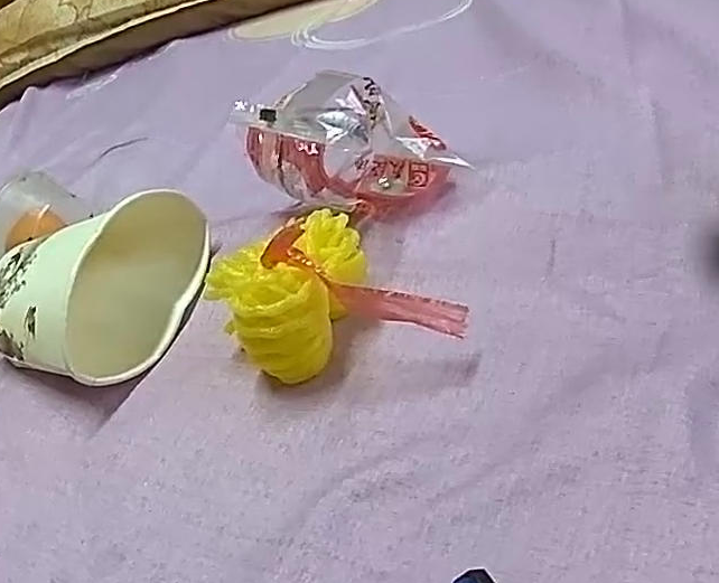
[request] please estimate depth for the point at [257, 236]
(Unit: millimeters) Reply in plain English.
[reply] The camera is 288 mm from the point at [257, 236].
[request] Between the point at [712, 506] and the point at [259, 21], how far is it? (Unit: millimeters) Reply in plain English.
[reply] 564 mm
[request] Camera-to-point at [712, 506] range? (Unit: millimeters) Reply in plain English.
[reply] The camera is 144 mm from the point at [712, 506].
